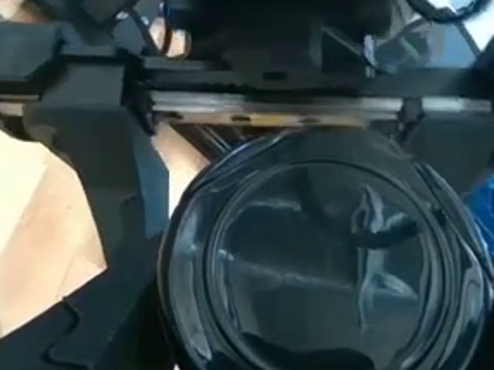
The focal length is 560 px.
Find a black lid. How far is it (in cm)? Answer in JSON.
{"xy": [330, 291], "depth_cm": 7.3}
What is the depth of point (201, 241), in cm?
7.8
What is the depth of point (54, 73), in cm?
14.7
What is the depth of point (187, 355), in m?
0.072
